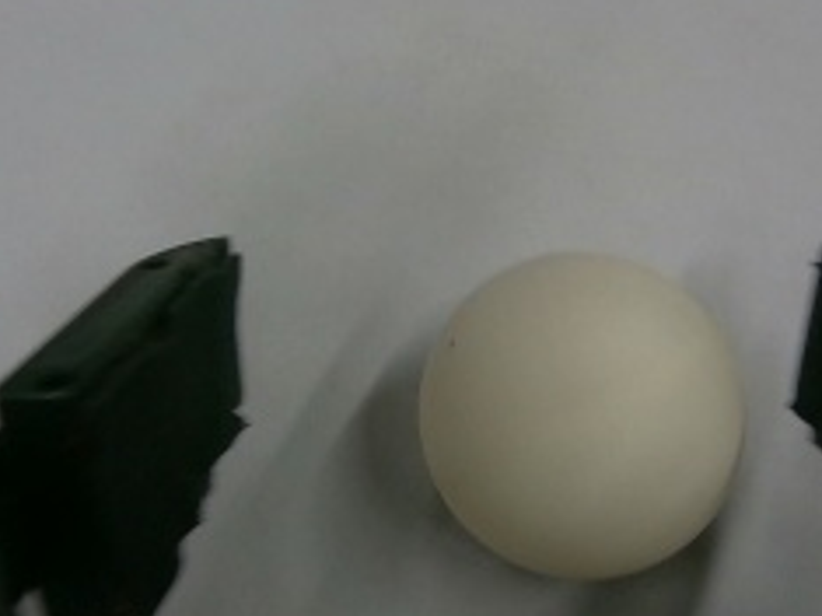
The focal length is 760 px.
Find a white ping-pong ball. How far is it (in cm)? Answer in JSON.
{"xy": [582, 411], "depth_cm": 7.8}
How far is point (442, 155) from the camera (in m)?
0.136
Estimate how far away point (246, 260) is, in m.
0.125
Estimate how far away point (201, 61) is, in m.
0.143
